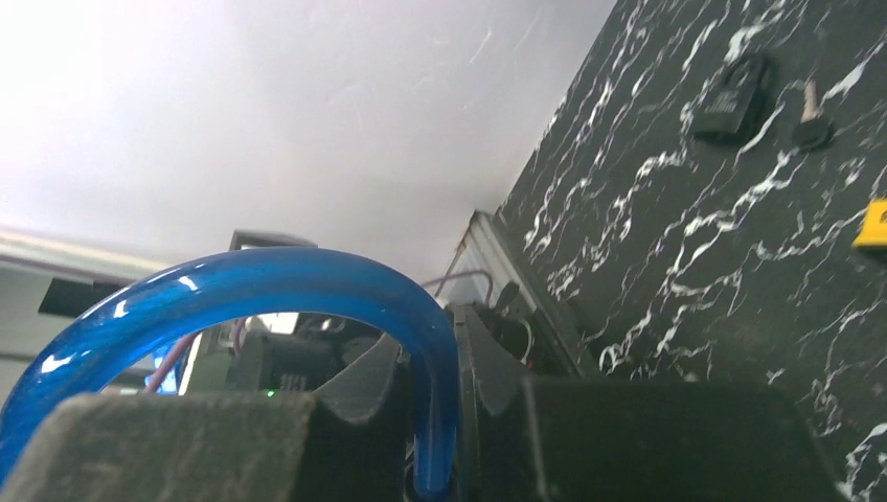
The breadth of the black padlock is about 0.052 m.
In this photo, of the black padlock and the tube at pixel (x=245, y=282), the one closer to the camera is the tube.
The Euclidean distance from the black padlock at pixel (x=725, y=124) to the small key at pixel (x=811, y=135) measures 0.068 m.
